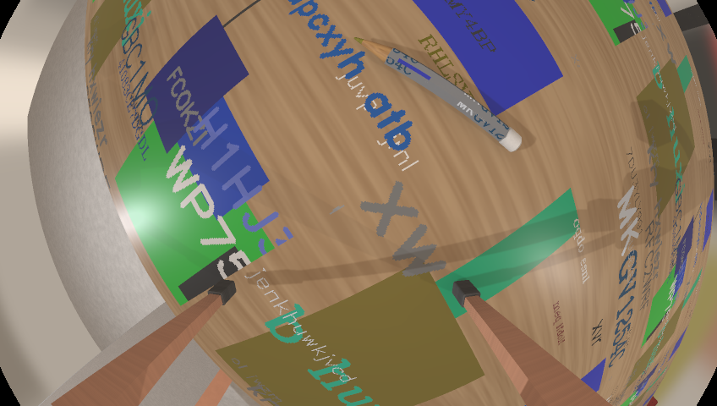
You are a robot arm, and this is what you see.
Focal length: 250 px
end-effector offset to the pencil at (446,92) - 44 millimetres to the right; 89 millimetres up; 8 millimetres back
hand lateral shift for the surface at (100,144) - 192 millimetres to the left
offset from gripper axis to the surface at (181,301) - 110 millimetres to the left; 26 millimetres down
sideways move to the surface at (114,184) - 168 millimetres to the left
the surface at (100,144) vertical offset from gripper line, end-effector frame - 86 millimetres up
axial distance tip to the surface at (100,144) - 13 millimetres
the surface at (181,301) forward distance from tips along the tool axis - 10 millimetres
